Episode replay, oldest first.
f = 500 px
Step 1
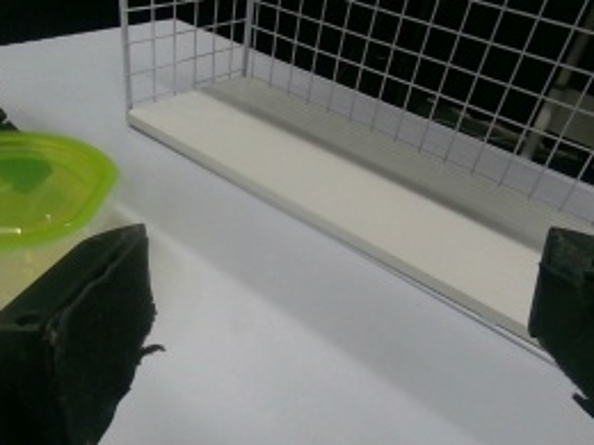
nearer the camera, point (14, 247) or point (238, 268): point (14, 247)
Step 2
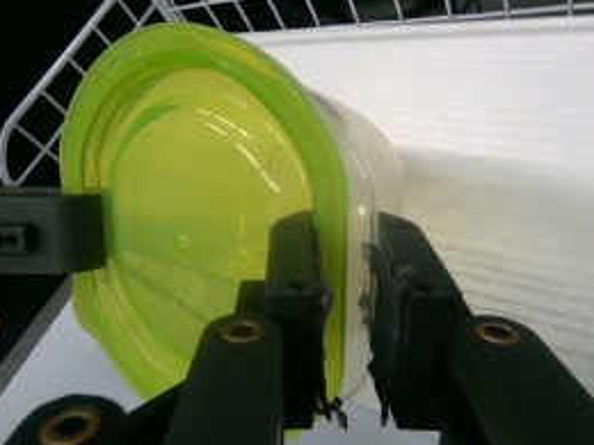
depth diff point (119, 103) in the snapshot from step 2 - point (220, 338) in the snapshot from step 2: 8 centimetres
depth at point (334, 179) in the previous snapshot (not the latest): 39 centimetres
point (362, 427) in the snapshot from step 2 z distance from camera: 34 centimetres
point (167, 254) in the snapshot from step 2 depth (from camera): 16 centimetres
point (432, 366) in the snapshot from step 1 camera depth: 27 centimetres
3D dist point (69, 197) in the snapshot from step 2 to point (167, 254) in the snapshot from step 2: 4 centimetres
